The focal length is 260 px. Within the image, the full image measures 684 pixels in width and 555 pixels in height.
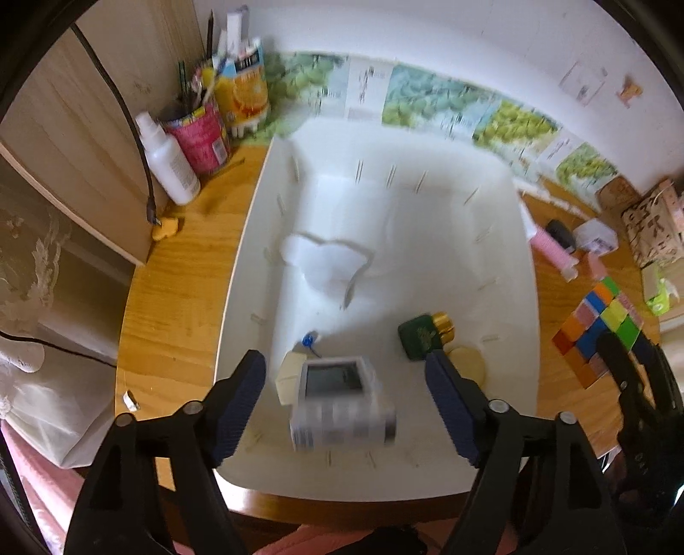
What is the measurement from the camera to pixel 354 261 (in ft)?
0.801

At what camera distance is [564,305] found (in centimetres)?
27.8

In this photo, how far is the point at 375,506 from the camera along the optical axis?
196mm

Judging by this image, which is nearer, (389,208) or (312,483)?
(312,483)

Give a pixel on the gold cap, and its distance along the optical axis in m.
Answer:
(444, 327), 0.219 m

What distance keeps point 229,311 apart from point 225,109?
0.856ft

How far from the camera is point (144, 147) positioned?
182 millimetres

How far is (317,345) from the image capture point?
0.791 feet

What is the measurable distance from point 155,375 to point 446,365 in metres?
0.278

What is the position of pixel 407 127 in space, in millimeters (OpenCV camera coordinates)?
(97, -241, 339)

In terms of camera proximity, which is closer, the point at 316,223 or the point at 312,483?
the point at 312,483

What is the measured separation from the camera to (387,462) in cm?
19.5

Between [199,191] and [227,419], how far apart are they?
303mm

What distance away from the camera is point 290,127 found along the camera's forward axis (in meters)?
0.322

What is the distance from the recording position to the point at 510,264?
21.7cm

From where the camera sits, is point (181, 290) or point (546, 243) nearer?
point (181, 290)

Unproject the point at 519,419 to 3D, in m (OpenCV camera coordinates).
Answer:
(0.057, 0.043, 0.063)

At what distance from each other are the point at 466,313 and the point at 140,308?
367 mm
